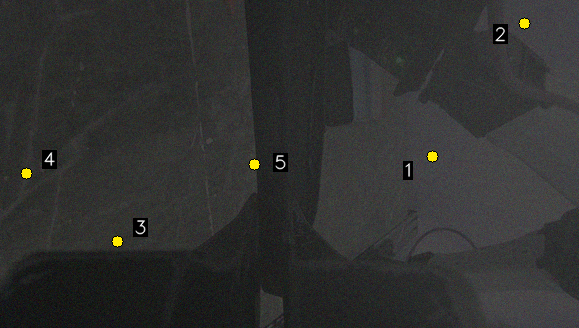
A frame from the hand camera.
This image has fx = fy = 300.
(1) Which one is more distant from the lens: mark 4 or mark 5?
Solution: mark 5
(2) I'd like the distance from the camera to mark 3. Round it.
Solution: 0.25 meters
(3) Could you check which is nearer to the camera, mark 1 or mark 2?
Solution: mark 2
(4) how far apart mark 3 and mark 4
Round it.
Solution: 0.08 meters
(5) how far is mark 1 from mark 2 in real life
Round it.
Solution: 0.34 meters
